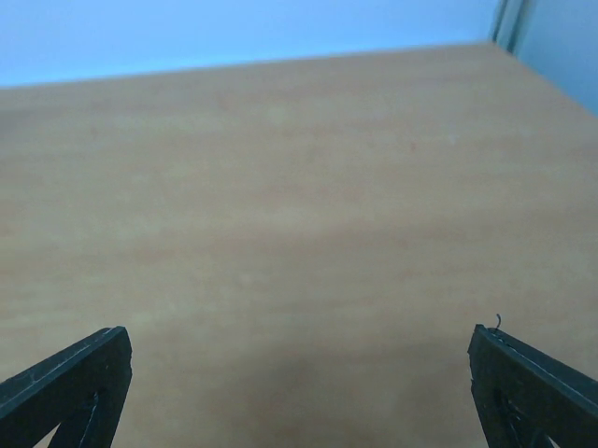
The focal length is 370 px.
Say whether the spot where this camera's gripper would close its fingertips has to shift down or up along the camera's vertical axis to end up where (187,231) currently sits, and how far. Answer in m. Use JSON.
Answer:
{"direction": "up", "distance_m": 0.027}

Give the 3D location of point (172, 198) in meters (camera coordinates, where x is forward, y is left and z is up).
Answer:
(0.243, 0.082, 0.015)

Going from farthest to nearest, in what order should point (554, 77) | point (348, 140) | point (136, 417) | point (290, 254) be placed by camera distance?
point (554, 77) → point (348, 140) → point (290, 254) → point (136, 417)

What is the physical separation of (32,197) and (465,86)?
0.368m

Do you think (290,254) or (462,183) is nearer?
(290,254)

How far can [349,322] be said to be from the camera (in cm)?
16.9

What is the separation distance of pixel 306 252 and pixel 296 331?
1.89 inches

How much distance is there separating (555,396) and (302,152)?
0.228m

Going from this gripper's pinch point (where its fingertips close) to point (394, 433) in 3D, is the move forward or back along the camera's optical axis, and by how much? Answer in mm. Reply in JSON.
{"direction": "forward", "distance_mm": 39}

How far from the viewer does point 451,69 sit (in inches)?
14.43

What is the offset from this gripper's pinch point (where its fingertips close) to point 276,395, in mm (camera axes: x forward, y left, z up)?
(52, 9, -36)

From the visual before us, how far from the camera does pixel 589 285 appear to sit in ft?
0.577

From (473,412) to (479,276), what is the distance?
0.068m

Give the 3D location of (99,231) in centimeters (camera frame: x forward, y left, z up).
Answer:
(22.3, 12.0, -0.7)

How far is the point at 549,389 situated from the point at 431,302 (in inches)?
4.36

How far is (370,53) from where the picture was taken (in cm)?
41.1

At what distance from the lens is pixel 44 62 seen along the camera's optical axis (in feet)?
1.353

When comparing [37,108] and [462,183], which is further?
[37,108]

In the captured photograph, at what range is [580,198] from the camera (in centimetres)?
22.0

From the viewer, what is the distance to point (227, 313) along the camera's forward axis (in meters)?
0.176

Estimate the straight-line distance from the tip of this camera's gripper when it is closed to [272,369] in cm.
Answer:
6.7

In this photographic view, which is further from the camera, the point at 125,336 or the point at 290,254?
the point at 290,254

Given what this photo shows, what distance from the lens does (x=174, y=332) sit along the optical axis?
0.170 meters

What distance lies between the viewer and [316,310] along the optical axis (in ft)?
0.573

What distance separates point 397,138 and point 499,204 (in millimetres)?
92

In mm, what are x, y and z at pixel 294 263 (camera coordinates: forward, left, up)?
(196, 1, -23)

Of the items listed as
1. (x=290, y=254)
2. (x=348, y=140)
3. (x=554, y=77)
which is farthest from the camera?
(x=554, y=77)
